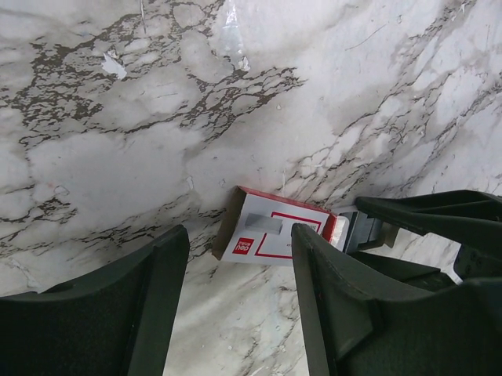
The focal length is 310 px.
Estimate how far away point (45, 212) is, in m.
0.115
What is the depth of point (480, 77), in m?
0.261
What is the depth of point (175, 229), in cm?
13.3
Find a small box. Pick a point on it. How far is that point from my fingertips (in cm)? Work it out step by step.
Where the fingertips would meet: pixel (238, 230), depth ≈ 14.9 cm
Small box: pixel (253, 235), depth ≈ 16.2 cm
Forward = object depth - fingertip depth = 16.2 - 14.9 = 1.3 cm
Right of the fingertips ≈ 0.7 cm
Down from the fingertips ≈ 0.4 cm
Straight-line distance = sqrt(forward^2 + right^2 + down^2) = sqrt(1.3^2 + 0.7^2 + 0.4^2) = 1.5 cm
